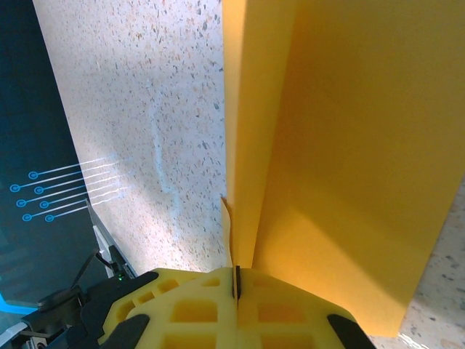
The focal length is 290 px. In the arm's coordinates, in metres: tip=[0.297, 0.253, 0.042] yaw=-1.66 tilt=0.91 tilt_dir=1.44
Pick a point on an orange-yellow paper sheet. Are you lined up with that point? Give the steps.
Orange-yellow paper sheet: pixel (354, 155)
Spot straight below the gripper: (307, 241)
Offset right in the image: about 0.015 m
Offset up in the image: about 0.039 m
Image right, in the arm's axes = (cos(yaw), sin(yaw)) = (cos(-1.66), sin(-1.66)) = (-0.089, -0.996)
Image up, in the arm's axes = (-sin(yaw), cos(yaw)) = (0.996, -0.089)
Move = offset right * image right + offset up * image up = 0.015 * (-0.089, -0.996) + 0.039 * (0.996, -0.089) = (0.038, -0.018) m
Goal = tip + move = (0.297, 0.253) + (0.038, -0.018) = (0.335, 0.235) m
Distance to move = sqrt(0.038^2 + (-0.018)^2) = 0.042 m
Lined up (within 0.02 m)? 0.042 >= 0.02, so no
